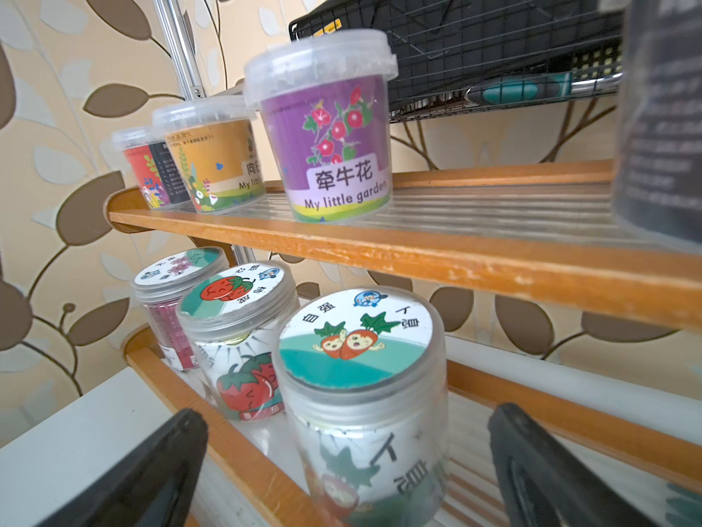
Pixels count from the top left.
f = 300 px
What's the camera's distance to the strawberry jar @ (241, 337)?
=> Close to 0.19 meters.
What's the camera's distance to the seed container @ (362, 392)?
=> Close to 0.11 meters.
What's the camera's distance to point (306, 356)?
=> Close to 0.13 meters.
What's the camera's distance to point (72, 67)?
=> Close to 0.49 meters.
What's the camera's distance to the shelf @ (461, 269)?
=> Close to 0.08 meters.
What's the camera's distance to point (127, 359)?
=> Close to 0.30 meters.
